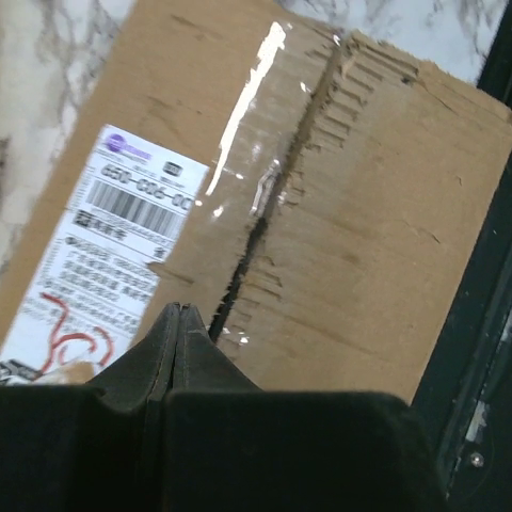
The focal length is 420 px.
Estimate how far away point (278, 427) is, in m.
0.031
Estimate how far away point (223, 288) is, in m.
0.182
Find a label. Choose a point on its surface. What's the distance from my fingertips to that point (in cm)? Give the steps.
Where the fingertips would meet: pixel (181, 313), depth ≈ 14.9 cm
Label: pixel (93, 285), depth ≈ 18.1 cm
Ahead = object depth - fingertip depth = 18.1 - 14.9 = 3.2 cm
Right of the fingertips ≈ -3.9 cm
Down from the fingertips ≈ -0.8 cm
Distance = √(ahead² + right² + down²) = √(3.2² + (-3.9)² + (-0.8)²) = 5.1 cm
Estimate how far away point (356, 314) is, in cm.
18.1
